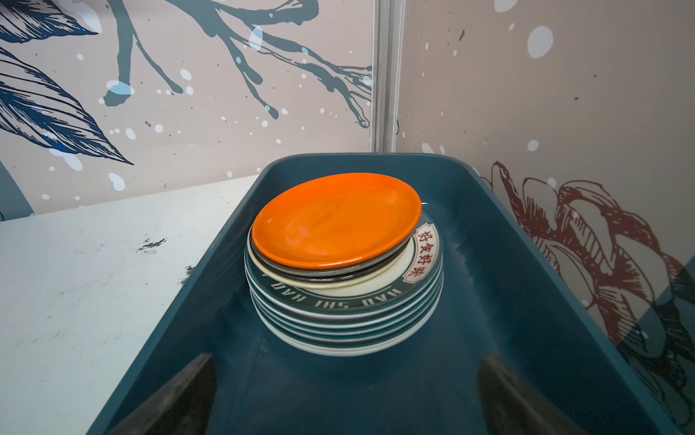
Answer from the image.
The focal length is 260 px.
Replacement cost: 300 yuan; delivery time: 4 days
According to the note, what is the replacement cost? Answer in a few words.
300 yuan
Please report the distance between the lens and the orange plate at (335, 227). (in inches)
9.4 inches
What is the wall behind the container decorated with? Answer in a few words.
Painted-style leaves, branches and flowers
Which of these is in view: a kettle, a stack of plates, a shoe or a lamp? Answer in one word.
Plates
how far between the spot at (195, 396) and the orange plate at (335, 227)
(in inches)
6.5 inches
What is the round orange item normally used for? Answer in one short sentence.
It is normally used for serving or holding food.
